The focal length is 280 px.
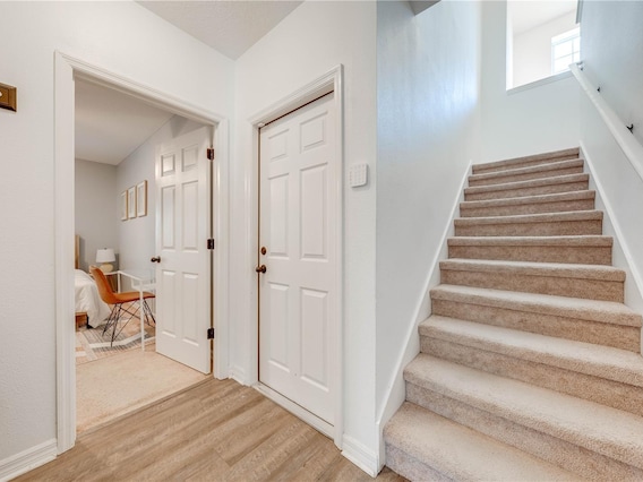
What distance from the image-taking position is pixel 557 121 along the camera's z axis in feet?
12.0

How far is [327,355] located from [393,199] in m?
0.96

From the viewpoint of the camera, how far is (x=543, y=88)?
3759mm

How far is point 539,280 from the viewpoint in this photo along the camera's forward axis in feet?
5.64

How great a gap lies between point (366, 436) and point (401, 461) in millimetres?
182

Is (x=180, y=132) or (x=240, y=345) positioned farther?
(x=180, y=132)

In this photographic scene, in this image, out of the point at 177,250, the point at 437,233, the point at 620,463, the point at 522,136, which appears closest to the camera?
the point at 620,463

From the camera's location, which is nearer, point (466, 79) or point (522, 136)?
point (466, 79)

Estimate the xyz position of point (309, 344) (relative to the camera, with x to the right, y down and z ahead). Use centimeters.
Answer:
(-7, 64, 176)

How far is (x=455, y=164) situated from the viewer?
2581mm

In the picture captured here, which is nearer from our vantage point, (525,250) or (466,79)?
(525,250)

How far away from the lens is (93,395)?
2.02 metres

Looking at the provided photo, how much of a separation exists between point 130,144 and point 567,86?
6149 millimetres

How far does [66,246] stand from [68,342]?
0.51 meters

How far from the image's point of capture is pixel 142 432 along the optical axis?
1.64m

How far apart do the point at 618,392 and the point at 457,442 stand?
0.70m

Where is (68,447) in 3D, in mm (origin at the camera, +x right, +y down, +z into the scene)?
(-1322, 1080, 1492)

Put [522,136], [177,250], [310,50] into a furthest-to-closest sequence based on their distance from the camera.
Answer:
[522,136], [177,250], [310,50]

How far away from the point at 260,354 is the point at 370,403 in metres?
1.01

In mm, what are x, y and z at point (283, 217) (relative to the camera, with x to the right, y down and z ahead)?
(-258, -160, 1934)

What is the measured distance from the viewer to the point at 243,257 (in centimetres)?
215

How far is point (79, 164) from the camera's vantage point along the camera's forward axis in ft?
17.0

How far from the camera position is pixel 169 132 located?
3.42 m
